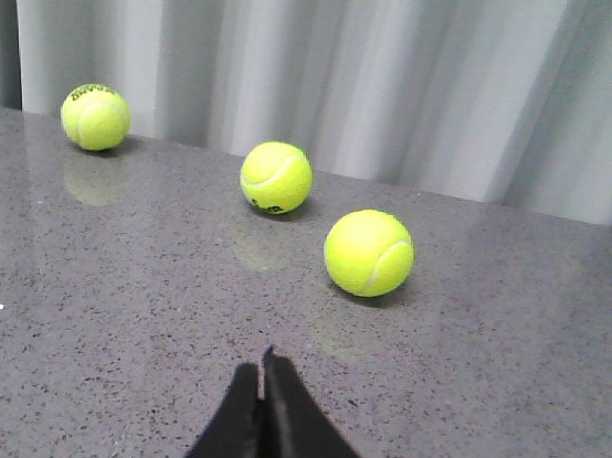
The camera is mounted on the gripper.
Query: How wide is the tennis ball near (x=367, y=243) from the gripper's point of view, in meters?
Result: roughly 0.066 meters
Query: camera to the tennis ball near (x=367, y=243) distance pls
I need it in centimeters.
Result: roughly 39.4 centimeters
